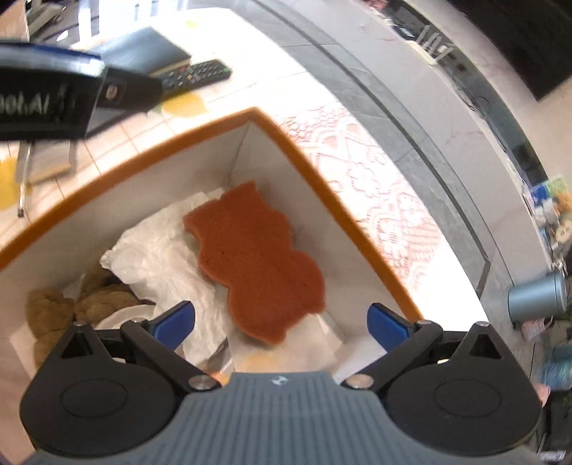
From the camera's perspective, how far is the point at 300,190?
0.643 feet

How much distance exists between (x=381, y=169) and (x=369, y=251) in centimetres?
24.5

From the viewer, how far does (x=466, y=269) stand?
1025 millimetres

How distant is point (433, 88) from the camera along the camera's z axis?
106.1 cm

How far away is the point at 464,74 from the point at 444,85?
26.0 cm

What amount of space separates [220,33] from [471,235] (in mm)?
1354

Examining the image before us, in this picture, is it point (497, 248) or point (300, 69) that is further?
point (497, 248)

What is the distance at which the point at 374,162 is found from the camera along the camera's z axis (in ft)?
1.235

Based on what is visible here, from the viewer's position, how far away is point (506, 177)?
3.307 ft

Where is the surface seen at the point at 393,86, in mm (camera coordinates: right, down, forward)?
(612, -857, 1214)

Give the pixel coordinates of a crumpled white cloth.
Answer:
(157, 250)

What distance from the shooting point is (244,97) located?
0.319 m

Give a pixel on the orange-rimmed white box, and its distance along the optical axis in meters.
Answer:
(308, 170), 0.183 meters

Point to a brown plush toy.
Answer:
[54, 315]

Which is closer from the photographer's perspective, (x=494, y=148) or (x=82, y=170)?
(x=82, y=170)

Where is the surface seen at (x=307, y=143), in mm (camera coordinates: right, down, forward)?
(32, -126, 332)

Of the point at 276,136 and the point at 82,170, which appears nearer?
the point at 276,136

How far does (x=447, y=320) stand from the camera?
34.0cm

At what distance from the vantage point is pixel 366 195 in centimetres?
34.7

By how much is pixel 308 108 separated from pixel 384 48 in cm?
124.2
